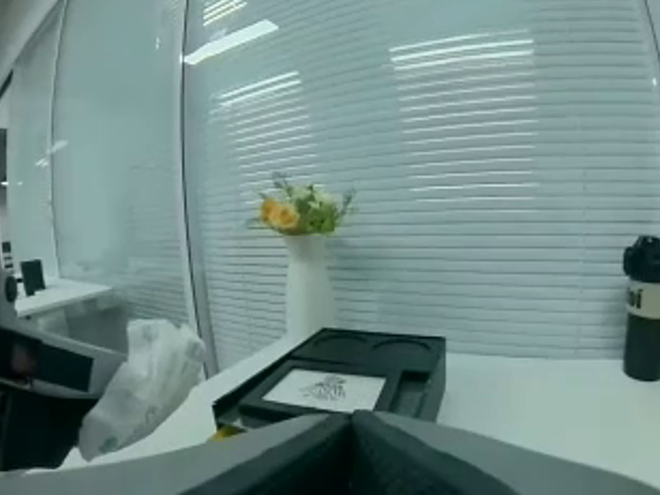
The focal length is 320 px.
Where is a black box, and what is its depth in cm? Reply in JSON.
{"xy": [339, 369], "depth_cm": 37.1}
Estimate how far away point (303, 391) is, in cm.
33.3
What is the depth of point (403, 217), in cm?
60.6
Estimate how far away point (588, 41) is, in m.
0.433
